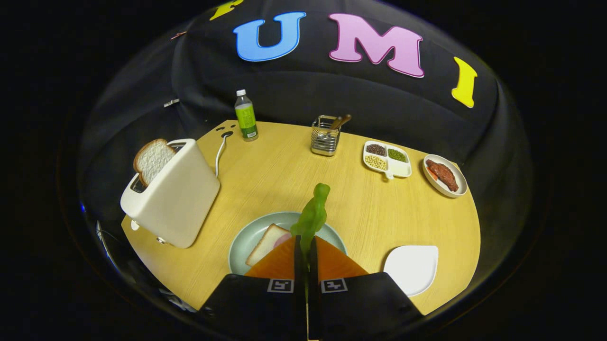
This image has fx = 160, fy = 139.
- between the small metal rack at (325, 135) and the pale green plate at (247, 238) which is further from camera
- The small metal rack
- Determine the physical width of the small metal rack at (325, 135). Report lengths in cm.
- Roughly 8.0 cm
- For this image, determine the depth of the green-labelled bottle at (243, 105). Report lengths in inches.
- Roughly 17.2 in
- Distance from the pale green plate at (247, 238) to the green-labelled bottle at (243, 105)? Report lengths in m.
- Roughly 0.454 m
